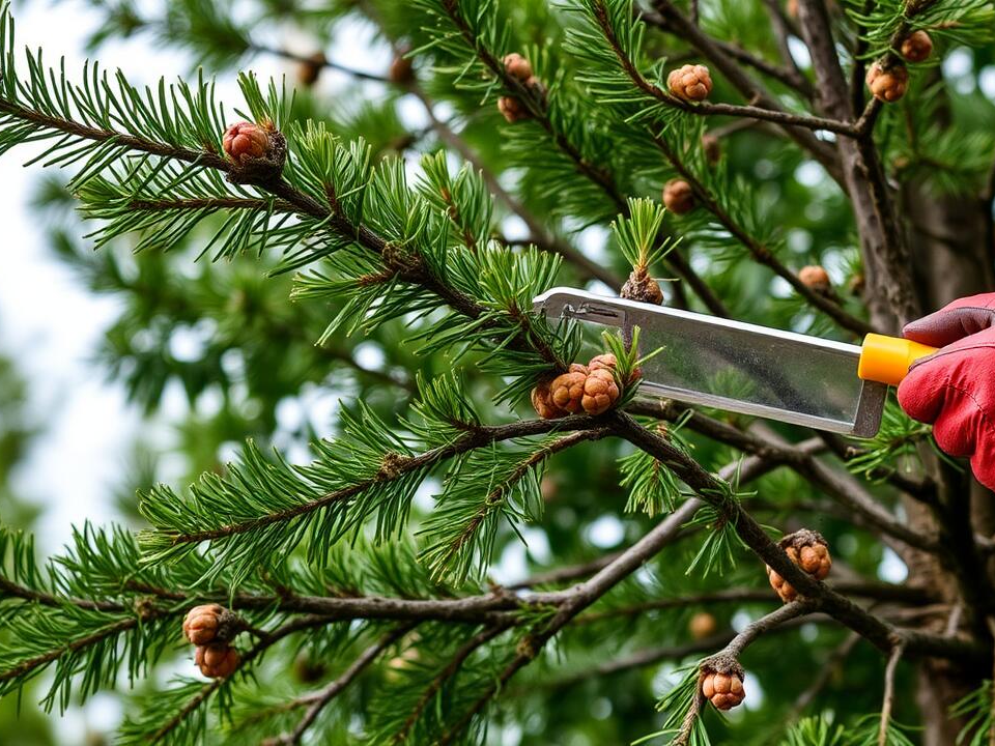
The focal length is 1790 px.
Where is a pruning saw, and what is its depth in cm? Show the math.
Location: (749, 364)
Endpoints: (534, 305), (884, 396)
Span in pixels = sqrt((884 - 534)^2 + (396 - 305)^2) = 362 px
True span: about 19.3 cm
Depth = focal length * true span / span in pixels = 1790 * 19.3 / 362 = 95.4 cm
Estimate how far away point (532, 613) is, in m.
1.046
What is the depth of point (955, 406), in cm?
92.7
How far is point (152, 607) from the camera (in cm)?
97.1
